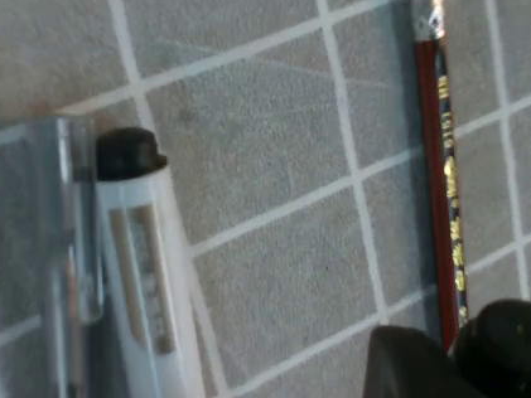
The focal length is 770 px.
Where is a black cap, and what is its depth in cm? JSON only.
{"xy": [129, 154], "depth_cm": 15.9}
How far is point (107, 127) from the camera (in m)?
0.171
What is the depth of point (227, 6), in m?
0.179
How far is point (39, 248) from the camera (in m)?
0.168
